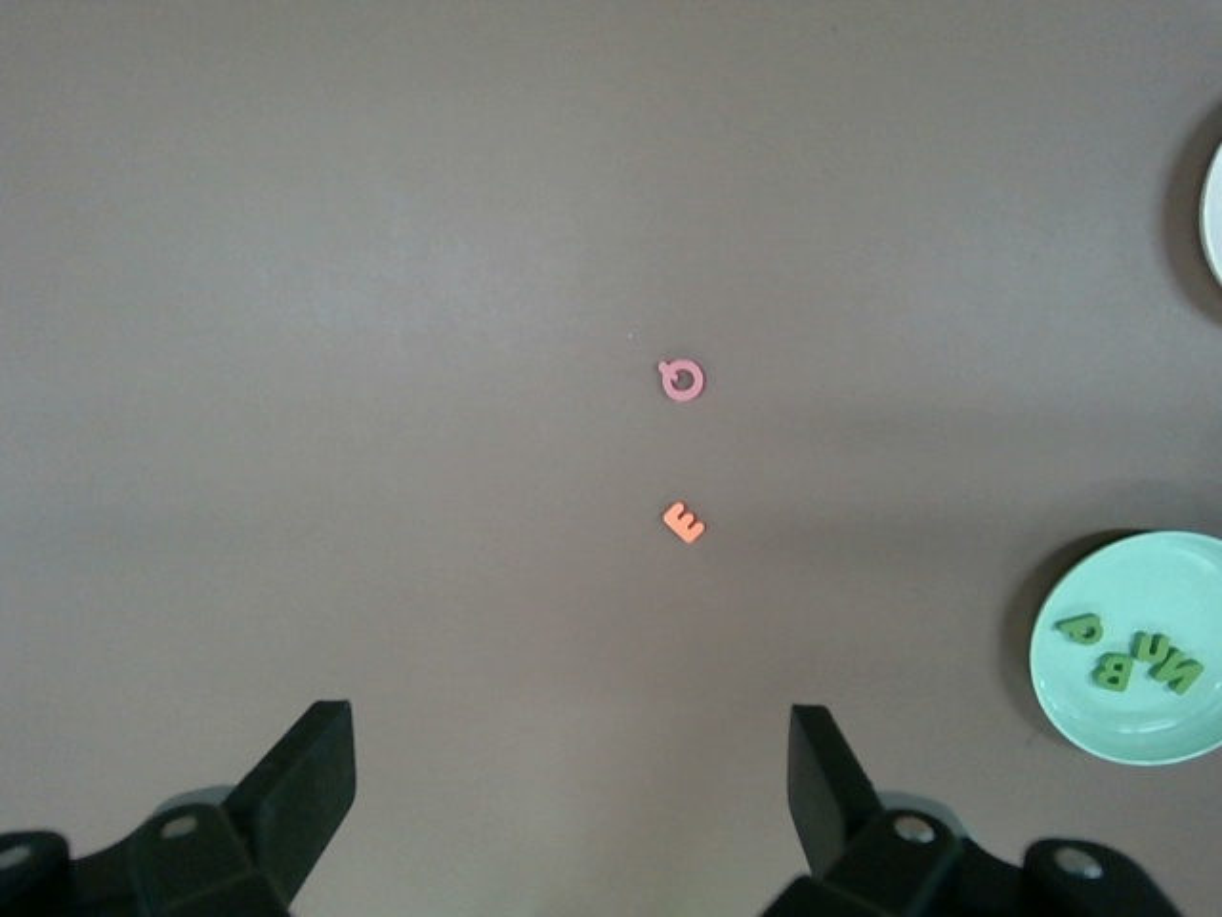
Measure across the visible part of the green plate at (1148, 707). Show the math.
Physical size ≈ 19.0 cm
Edge pixels: (1125, 539), (1125, 763)
Size in the image = 763 - 539 = 224 px
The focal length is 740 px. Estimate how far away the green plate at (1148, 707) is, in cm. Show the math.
Distance from the camera = focal length × physical size / size in the image = 740 × 19.0 / 224 = 62.8 cm
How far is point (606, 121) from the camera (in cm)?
57.0
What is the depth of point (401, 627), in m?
0.649
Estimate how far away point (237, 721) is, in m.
0.672
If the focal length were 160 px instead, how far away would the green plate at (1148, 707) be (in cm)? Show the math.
Distance from the camera = focal length × physical size / size in the image = 160 × 19.0 / 224 = 13.6 cm
